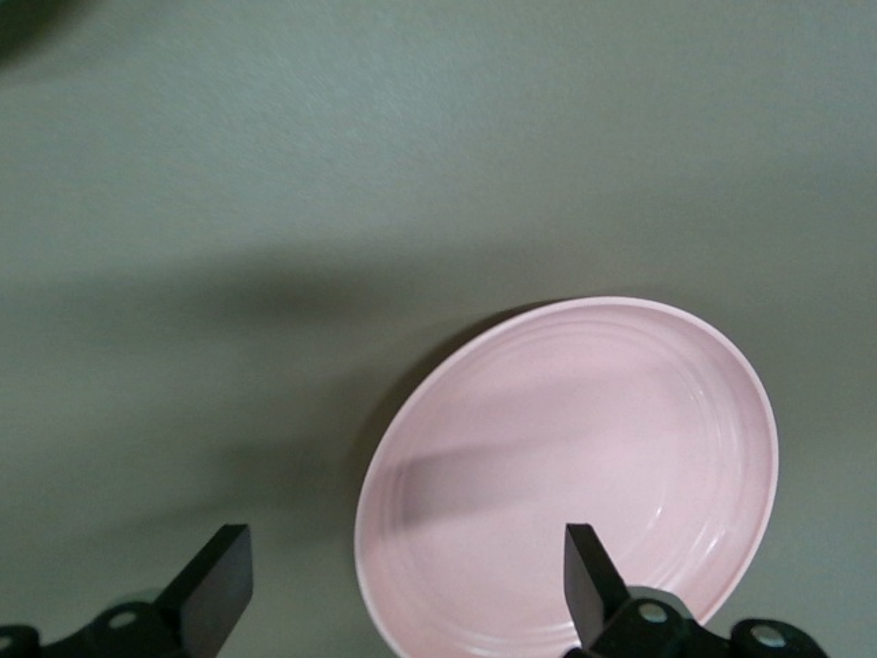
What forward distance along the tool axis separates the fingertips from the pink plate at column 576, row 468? 3.4 inches
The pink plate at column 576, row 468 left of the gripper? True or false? false
